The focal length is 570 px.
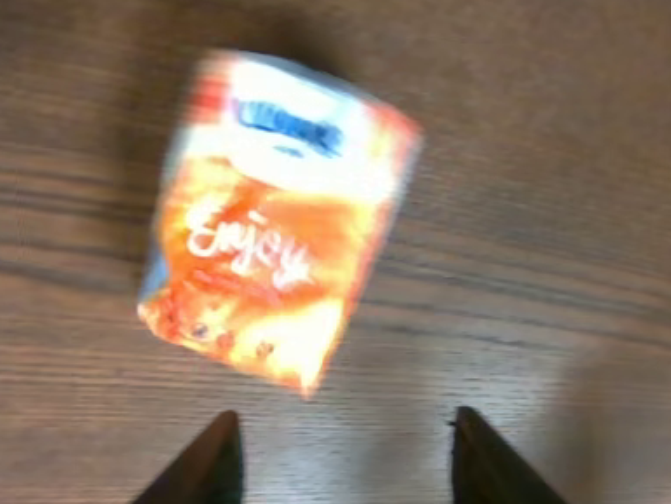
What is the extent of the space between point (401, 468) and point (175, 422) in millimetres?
86

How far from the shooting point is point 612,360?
0.762 feet

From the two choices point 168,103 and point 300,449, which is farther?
point 300,449

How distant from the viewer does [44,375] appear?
163mm

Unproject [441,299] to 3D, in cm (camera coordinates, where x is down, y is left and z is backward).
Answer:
(1.6, -3.8, -19.8)

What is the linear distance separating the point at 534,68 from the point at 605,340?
11.5cm

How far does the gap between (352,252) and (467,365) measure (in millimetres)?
84

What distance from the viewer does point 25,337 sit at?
158 mm

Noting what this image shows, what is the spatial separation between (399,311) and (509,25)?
4.00 inches

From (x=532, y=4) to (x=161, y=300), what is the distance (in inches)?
5.88

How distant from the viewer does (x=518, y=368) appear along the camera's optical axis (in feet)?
0.712

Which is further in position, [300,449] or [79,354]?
[300,449]

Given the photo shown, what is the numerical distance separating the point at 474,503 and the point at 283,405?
119 mm

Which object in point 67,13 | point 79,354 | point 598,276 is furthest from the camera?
point 598,276

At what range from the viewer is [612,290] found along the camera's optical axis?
223 mm

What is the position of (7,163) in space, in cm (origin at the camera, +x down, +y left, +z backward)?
(-2.3, 8.4, -14.7)

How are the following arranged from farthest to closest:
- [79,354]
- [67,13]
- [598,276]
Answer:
[598,276], [79,354], [67,13]

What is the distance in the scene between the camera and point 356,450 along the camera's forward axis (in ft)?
0.663

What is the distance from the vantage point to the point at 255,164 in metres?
0.140

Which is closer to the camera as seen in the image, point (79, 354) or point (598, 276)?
point (79, 354)

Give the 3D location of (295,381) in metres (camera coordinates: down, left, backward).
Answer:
(0.035, 0.011, -0.153)

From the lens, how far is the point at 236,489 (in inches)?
3.62

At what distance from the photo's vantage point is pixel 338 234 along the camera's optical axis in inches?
5.84
